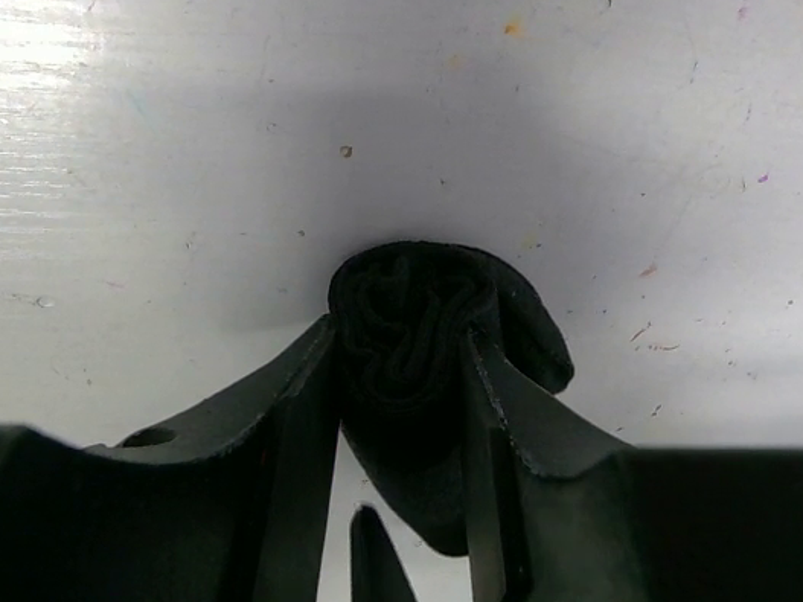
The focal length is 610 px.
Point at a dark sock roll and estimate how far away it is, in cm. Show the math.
Pixel: (407, 299)
Opposite edges: (366, 470), (494, 258)
Size in pixels = sqrt((494 - 366)^2 + (470 - 258)^2) = 248 px
Physical size ≈ 6.3 cm
Distance = focal length * physical size / size in pixels = 610 * 6.3 / 248 = 15.5 cm
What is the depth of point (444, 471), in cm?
15.2
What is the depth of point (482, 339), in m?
0.127
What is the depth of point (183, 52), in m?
0.111
